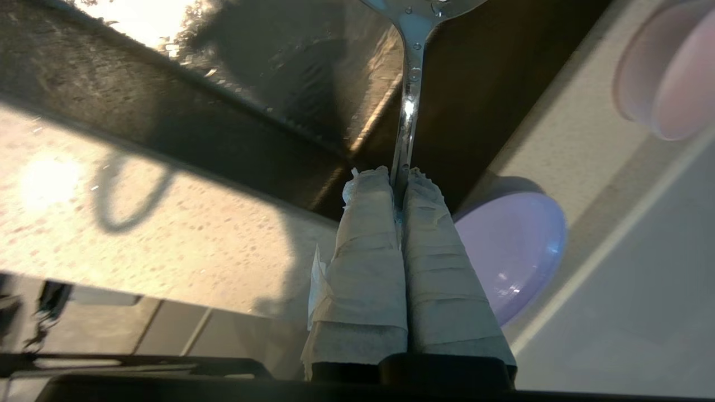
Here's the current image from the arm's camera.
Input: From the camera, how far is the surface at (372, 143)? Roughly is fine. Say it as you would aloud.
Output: fifty centimetres
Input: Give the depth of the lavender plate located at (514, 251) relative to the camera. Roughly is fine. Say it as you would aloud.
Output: forty centimetres
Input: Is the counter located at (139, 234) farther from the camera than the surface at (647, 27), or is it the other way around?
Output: the surface at (647, 27)
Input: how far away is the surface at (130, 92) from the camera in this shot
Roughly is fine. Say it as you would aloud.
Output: twenty-eight centimetres
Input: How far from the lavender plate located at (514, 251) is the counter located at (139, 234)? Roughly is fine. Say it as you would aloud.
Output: thirty-six centimetres
